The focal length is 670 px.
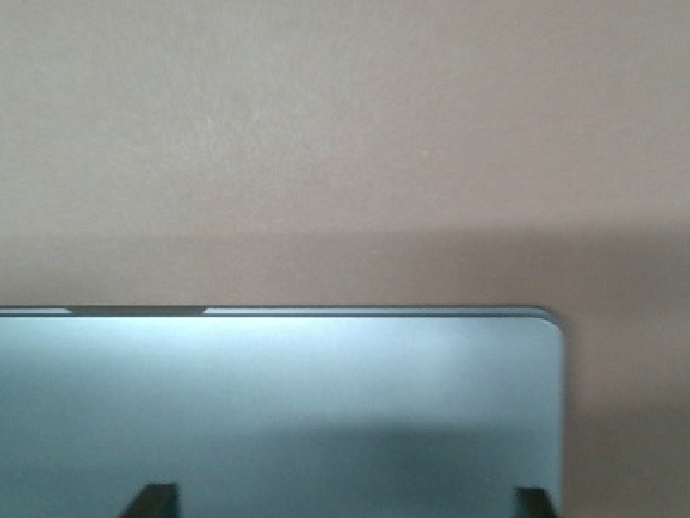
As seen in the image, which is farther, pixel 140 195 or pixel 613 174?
pixel 140 195

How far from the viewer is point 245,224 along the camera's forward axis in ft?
0.811

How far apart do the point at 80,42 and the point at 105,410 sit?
0.447ft

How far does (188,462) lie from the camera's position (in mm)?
254

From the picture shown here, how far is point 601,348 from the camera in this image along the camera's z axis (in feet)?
0.764

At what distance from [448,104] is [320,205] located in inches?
2.27

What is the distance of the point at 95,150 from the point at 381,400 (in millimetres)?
139

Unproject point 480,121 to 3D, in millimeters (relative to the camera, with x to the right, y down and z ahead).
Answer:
(48, -48, 231)

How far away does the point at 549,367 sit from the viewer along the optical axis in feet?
0.752

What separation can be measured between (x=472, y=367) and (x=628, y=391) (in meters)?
0.058

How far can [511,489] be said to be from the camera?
0.236 m

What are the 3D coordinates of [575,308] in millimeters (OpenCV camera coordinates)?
(83, 18, 233)

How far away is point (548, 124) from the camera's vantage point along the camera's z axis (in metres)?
0.228

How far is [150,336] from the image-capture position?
250 millimetres

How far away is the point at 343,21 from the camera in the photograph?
0.234 metres

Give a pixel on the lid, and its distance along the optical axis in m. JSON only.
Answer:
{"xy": [271, 403], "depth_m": 0.246}

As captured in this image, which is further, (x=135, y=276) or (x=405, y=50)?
(x=135, y=276)
